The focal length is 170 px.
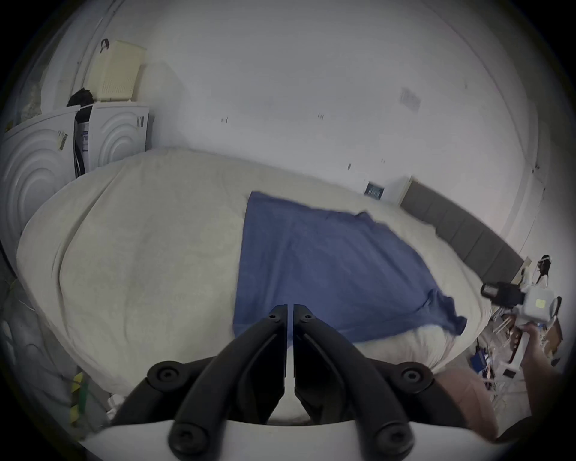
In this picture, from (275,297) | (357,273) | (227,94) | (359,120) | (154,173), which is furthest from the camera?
(359,120)

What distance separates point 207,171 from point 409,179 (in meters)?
1.562

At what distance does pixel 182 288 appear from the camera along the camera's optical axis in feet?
0.756

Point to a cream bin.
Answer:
(115, 72)

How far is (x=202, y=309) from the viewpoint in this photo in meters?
0.216

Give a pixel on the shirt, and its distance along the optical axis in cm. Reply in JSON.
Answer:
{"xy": [327, 265], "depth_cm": 39.4}

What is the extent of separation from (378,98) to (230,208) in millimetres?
1351

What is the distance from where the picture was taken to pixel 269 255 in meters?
0.361

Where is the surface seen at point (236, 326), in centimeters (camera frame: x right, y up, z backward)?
(-7.4, -13.7, -21.4)

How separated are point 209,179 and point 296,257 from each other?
0.467m

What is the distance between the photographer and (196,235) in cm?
34.0

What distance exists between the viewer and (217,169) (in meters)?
0.729

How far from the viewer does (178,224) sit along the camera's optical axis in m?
0.344

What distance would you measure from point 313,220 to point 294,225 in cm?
9.3

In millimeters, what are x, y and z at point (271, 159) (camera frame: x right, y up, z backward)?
(-122, 515, -1158)

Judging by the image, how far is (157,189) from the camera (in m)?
0.434

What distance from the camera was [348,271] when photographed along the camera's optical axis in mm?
399

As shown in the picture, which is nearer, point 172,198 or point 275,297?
point 275,297

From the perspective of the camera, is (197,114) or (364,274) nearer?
(364,274)
